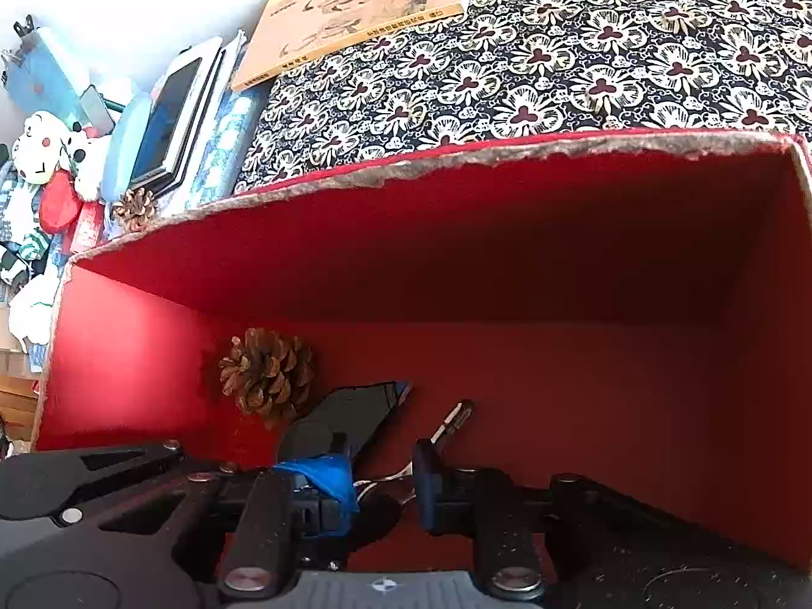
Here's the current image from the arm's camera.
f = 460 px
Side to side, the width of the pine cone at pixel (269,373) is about 4.6 cm.
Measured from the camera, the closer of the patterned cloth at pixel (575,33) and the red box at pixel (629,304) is the red box.
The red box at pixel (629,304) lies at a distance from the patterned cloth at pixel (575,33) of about 18.8 cm.
